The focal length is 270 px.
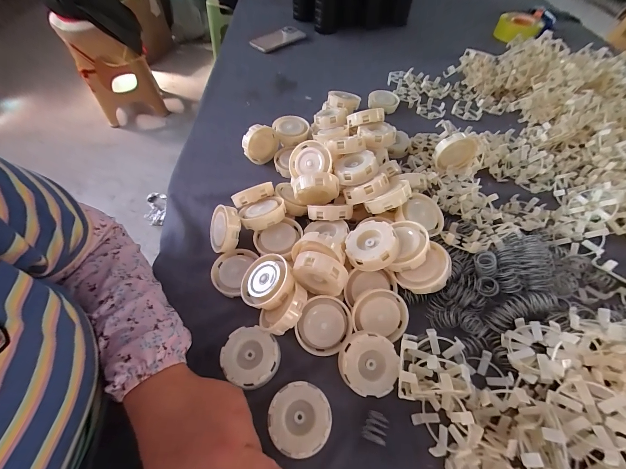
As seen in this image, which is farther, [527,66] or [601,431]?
[527,66]

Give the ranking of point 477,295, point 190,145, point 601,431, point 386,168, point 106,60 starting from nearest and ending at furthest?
point 601,431, point 477,295, point 386,168, point 190,145, point 106,60

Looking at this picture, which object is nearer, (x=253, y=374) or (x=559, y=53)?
(x=253, y=374)

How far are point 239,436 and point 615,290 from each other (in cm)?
51.7

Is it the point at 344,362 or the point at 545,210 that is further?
the point at 545,210

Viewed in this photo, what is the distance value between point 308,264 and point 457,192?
0.998 ft

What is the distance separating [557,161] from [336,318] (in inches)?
21.55

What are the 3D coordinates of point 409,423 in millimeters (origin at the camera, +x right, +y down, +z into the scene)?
(104, 204, 295)

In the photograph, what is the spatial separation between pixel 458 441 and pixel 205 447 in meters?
0.23

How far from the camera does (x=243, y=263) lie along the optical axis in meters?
0.38

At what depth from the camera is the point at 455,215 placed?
45.0cm

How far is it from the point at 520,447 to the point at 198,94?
2.23m

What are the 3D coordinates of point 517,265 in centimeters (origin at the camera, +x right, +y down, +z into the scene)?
(25.0, 3.8, 33.4)

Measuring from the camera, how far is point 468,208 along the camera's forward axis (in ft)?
1.42

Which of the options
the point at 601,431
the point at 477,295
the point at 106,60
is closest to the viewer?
the point at 601,431

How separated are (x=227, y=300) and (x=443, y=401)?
0.907ft

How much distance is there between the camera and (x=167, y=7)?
201.6cm

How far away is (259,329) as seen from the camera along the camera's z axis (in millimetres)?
329

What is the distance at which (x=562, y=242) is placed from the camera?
0.43 metres

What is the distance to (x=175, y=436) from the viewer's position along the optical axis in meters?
0.23

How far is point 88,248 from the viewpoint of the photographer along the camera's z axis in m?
0.30

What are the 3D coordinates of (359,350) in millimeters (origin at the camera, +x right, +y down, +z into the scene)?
(51, 128, 302)

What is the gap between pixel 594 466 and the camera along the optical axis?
250 mm
